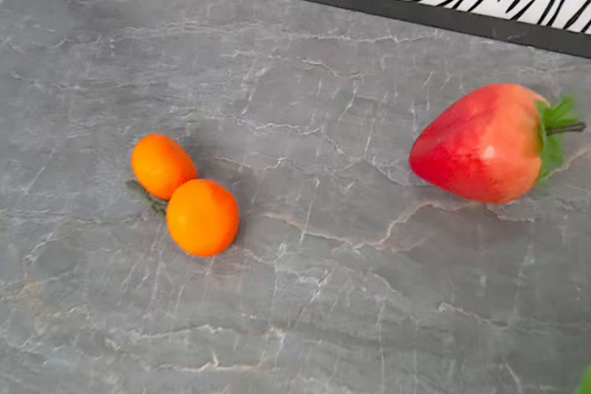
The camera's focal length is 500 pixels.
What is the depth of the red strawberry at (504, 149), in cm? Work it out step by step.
Real size ≈ 5.7 cm
Edges: (463, 98), (533, 185)
Apparent size = sqrt((533 - 463)^2 + (185 - 98)^2) = 112 px
Depth = focal length * real size / apparent size = 500 * 5.7 / 112 = 25.4 cm
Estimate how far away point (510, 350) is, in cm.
25.0
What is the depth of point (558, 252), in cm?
26.5
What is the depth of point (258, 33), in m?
0.397
